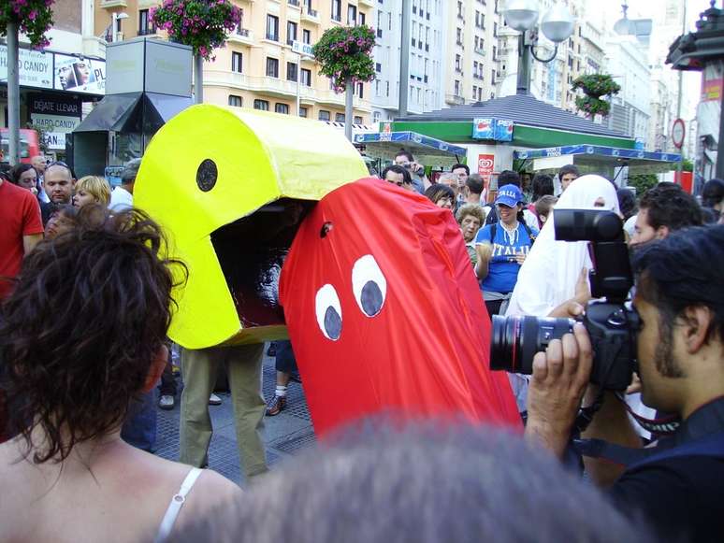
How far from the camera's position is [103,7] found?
45.7m

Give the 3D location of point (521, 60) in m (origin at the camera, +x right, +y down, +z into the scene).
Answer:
(3.14, -4.16, 13.53)

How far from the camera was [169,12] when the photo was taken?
10.9m

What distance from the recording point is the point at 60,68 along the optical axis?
27.2 meters

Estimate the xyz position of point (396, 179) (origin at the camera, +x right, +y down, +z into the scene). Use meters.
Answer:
(0.31, -0.83, 6.19)

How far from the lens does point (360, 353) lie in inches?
99.7

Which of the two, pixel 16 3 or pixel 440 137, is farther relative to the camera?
pixel 440 137

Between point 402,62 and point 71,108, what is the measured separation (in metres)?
19.8

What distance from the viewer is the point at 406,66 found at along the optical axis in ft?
50.7

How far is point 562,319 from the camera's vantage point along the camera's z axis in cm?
176

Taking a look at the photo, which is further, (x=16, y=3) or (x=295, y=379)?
(x=16, y=3)

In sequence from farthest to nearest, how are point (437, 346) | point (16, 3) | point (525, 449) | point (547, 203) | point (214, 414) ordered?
point (16, 3), point (547, 203), point (214, 414), point (437, 346), point (525, 449)

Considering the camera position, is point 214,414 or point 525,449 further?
point 214,414

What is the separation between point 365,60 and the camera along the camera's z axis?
15430mm

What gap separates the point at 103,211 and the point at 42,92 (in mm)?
30336

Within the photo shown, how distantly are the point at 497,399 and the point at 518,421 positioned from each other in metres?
0.14

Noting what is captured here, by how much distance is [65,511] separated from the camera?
131 cm

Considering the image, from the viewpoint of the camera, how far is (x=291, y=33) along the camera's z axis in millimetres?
49500

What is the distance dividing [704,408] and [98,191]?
16.8 feet

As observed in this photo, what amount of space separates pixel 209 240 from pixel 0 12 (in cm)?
691

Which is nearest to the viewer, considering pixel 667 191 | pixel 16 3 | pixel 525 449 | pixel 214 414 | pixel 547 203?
pixel 525 449

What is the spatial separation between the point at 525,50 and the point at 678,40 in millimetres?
3048

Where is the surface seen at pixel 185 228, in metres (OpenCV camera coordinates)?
(-0.82, -0.20, 3.19)
